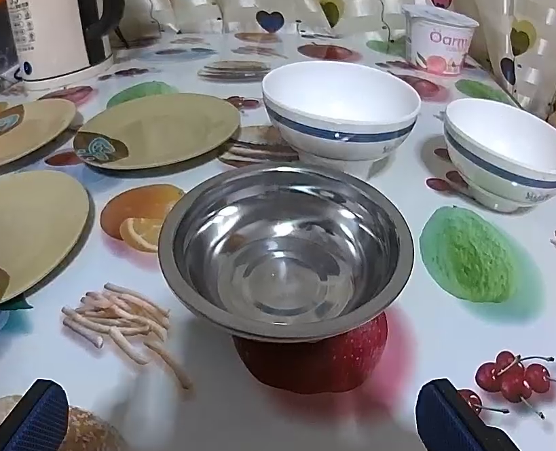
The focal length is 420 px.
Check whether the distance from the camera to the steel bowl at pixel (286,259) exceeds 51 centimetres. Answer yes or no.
No
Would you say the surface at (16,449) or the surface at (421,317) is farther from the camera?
The surface at (421,317)
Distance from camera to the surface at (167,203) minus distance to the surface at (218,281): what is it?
7.0 centimetres
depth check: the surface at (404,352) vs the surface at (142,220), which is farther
The surface at (142,220)
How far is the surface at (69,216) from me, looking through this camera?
26.7 centimetres
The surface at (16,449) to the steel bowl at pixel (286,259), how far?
18.6 centimetres
